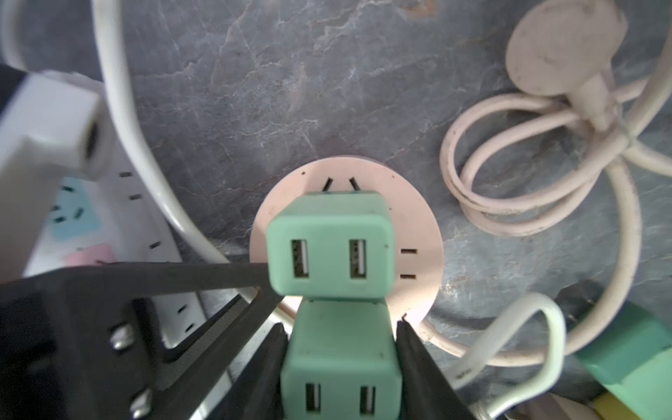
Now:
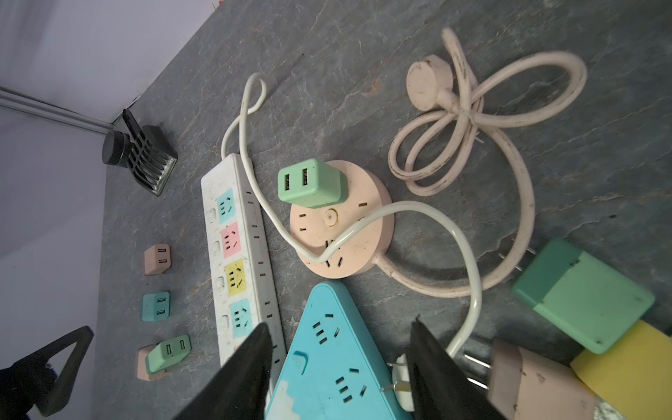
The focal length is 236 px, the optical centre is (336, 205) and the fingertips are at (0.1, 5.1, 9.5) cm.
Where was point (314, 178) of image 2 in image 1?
[389, 273]
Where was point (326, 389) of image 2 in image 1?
out of view
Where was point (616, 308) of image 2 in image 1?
out of view
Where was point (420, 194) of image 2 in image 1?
[488, 231]
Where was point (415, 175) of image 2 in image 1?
[498, 209]
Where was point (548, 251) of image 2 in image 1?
[643, 333]
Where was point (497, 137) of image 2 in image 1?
[619, 173]
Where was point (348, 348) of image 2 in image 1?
out of view
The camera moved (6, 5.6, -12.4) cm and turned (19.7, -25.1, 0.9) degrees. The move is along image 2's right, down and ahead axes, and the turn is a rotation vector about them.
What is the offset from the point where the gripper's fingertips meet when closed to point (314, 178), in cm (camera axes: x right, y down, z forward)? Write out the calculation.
Same point in image 1: (389, 273)
Lens distortion: small
Corrected for the turn = (389, 273) rotated by (-19.7, 25.1, -0.9) degrees = (552, 410)
Shift in x = 552 − 314 = 238 px
Pixels from centre = 552 − 336 = 216 px
Depth = (focal length × move right − pixels from centre × move ahead) / shift = (236 × 6 − 216 × (-12.4)) / 238 = (1416 − (-2678.4)) / 238 = 4094.4 / 238 = 17.2 cm
Right of the camera ≈ -1.6 cm
Down from the camera ≈ -1.8 cm
Offset = (right, down, depth) − fingertips = (-1.6, -1.8, 17.2) − (0.1, 5.1, 9.5) = (-1.7, -6.9, 7.7) cm
Would closing now pinch that exact spot? no
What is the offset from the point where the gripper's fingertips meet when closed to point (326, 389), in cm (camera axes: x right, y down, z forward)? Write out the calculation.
Same point in image 1: out of view, so can't triangulate
Depth ≈ 19.2 cm
Right of the camera ≈ -0.8 cm
Down from the camera ≈ 13.9 cm
Offset = (right, down, depth) − fingertips = (-0.8, 13.9, 19.2) − (0.1, 5.1, 9.5) = (-0.9, 8.8, 9.7) cm
Would closing now pinch that exact spot? no
